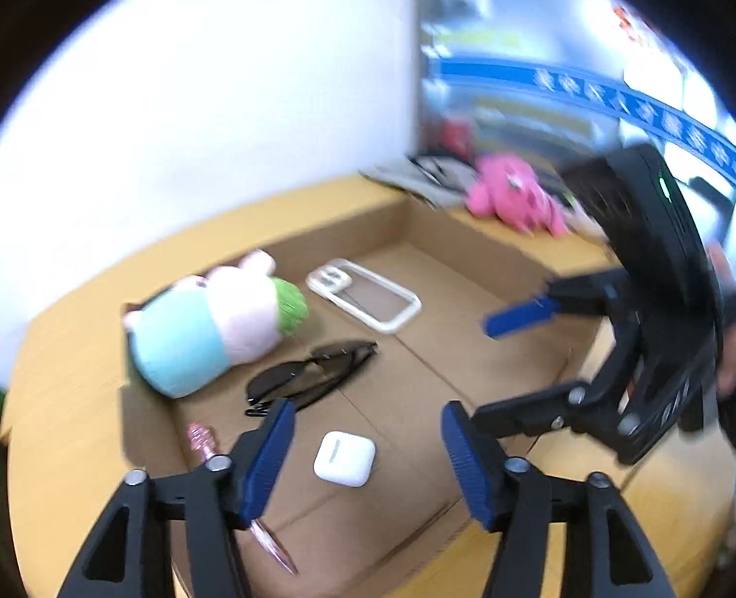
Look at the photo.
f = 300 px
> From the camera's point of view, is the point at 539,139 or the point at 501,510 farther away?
point at 539,139
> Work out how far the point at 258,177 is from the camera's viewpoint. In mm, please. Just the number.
725
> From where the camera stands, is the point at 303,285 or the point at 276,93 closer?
point at 303,285
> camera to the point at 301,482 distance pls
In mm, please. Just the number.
204
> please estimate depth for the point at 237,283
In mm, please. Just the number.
272
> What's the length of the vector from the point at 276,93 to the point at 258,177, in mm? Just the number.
240
